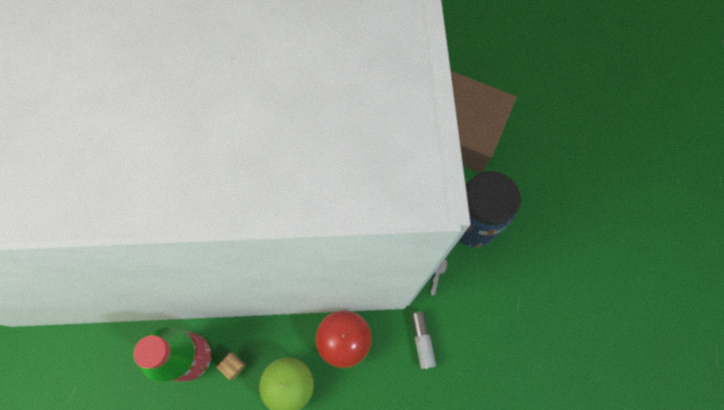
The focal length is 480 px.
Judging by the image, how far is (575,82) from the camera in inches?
28.76

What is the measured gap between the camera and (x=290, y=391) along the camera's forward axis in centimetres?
52.3

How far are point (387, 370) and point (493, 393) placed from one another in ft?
0.43

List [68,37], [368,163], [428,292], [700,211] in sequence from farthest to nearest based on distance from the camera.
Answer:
1. [700,211]
2. [428,292]
3. [68,37]
4. [368,163]

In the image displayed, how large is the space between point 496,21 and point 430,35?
1.613 ft

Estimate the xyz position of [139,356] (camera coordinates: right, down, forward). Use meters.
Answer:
(-0.214, 0.146, 0.461)

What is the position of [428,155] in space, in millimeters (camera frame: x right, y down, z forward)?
(42, -31, 307)

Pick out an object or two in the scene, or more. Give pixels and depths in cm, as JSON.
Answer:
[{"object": "jar", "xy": [489, 207], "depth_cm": 54.6}, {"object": "cube", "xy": [231, 366], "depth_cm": 56.2}, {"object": "battery", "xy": [422, 340], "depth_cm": 57.9}, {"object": "bottle", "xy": [174, 355], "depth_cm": 48.2}]

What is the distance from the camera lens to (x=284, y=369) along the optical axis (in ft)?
1.75

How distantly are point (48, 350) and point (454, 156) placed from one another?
22.14 inches

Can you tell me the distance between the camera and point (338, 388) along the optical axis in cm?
57.6

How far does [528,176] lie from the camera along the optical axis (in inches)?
26.59

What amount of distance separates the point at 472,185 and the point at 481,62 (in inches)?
10.89

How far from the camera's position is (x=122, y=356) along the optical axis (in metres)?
0.58

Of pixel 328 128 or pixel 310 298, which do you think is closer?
pixel 328 128

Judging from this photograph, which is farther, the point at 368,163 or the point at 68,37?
the point at 68,37

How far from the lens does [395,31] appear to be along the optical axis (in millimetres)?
340

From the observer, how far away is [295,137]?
1.017 ft
